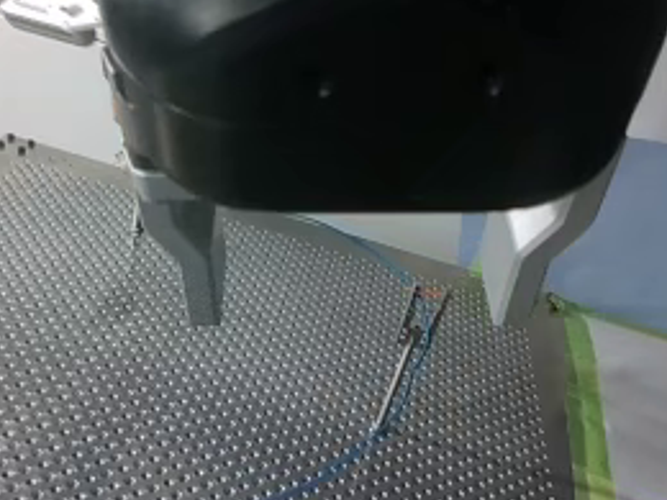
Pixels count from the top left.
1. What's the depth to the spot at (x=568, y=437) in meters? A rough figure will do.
0.83
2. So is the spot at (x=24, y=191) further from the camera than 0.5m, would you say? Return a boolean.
true
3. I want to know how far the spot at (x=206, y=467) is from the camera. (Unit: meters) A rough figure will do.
0.66
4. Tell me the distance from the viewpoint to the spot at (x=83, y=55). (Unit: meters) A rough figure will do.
1.51
